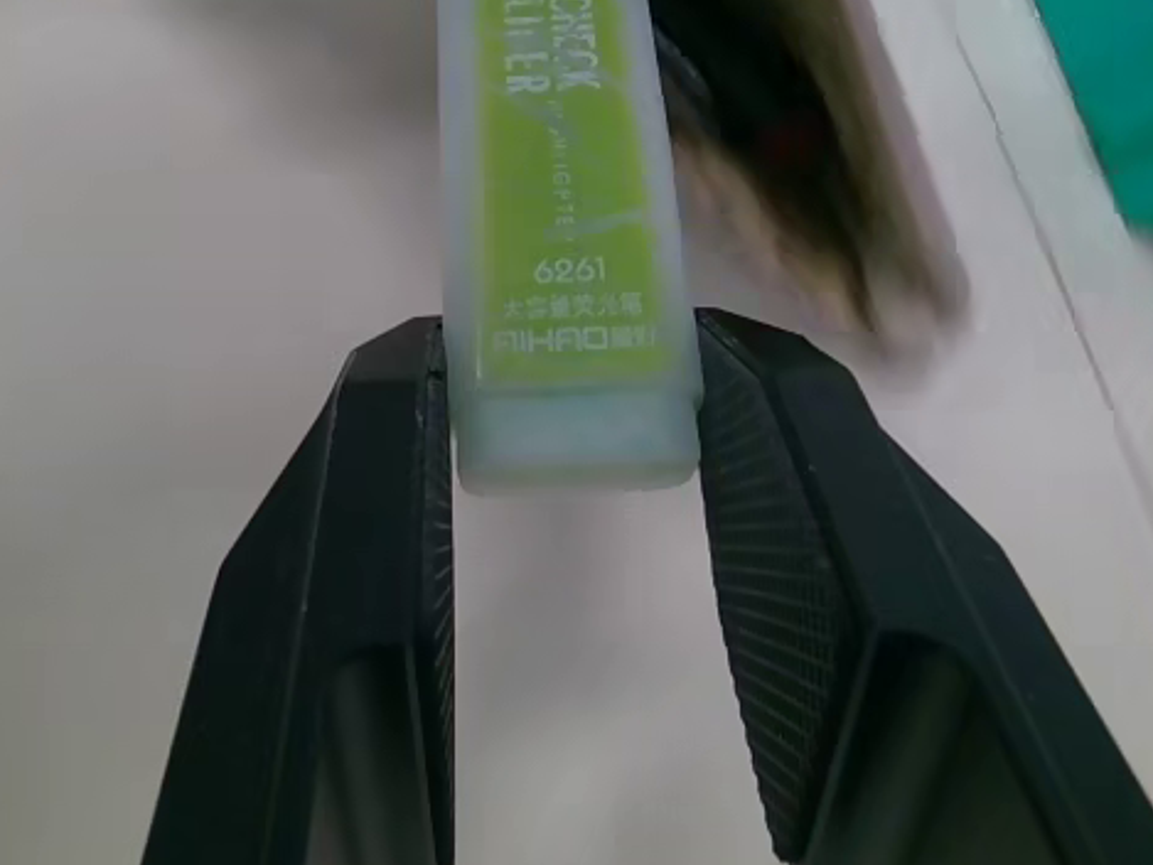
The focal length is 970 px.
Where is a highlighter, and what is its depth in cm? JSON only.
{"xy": [544, 170], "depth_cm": 9.5}
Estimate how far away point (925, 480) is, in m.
0.067
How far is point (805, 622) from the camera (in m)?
0.064
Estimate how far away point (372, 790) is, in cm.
6.2
